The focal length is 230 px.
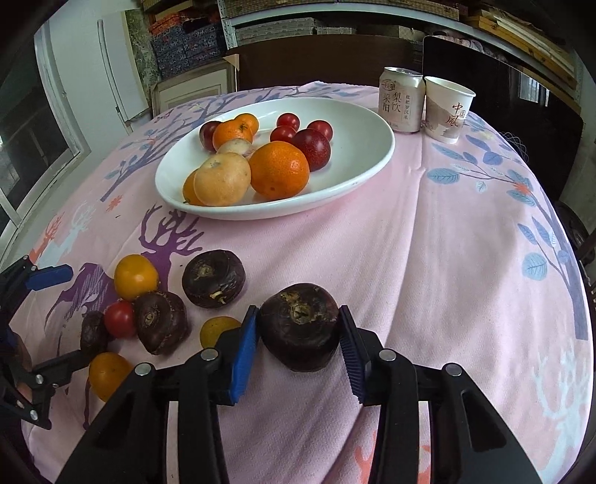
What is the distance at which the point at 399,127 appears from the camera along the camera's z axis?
0.254 meters

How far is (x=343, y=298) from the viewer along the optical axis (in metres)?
0.137

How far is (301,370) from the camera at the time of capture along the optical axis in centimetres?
10.5

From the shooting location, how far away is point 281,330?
0.346 ft

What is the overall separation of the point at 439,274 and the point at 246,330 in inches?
4.92

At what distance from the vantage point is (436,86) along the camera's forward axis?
0.185 metres

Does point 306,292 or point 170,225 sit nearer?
point 306,292

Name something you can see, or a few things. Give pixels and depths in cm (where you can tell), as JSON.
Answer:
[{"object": "pink tablecloth", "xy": [466, 242], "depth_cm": 14.4}, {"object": "red tomato", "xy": [119, 318], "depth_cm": 11.8}, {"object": "dark brown water chestnut", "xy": [300, 341]}, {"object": "white plate", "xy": [358, 182], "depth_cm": 14.9}, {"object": "drink can", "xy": [400, 101], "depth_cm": 22.3}, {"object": "paper cup", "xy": [447, 110], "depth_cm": 19.9}]

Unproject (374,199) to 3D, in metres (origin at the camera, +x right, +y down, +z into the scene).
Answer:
(0.064, -0.046, 0.184)

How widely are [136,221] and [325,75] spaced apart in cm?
101.4

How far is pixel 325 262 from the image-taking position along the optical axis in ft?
0.503

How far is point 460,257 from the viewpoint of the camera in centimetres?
13.8

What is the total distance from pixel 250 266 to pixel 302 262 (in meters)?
0.037

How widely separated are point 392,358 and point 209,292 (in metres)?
0.103

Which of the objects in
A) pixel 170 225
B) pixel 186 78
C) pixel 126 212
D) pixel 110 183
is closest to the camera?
pixel 170 225

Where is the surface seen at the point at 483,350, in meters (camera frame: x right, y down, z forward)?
(0.112, 0.059, 0.097)

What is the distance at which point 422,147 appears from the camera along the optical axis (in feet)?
0.759

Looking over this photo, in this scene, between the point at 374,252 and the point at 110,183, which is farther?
the point at 110,183
